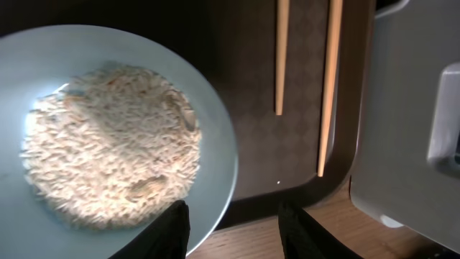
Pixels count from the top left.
Question: how much sideways and how much vertical for the gripper to target the dark brown serving tray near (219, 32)
Answer: 0.007 metres left / 0.063 metres up

Question: Which way is the light blue bowl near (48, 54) from the fingertips, left or right, and how far?
Answer: 0.075 metres left

Question: find the forward offset of the light blue bowl from the fingertips along the gripper's axis
Answer: 0.029 metres

Question: What advance is still needed to bring the fingertips level with the dark brown serving tray?
Answer: 0.083 metres

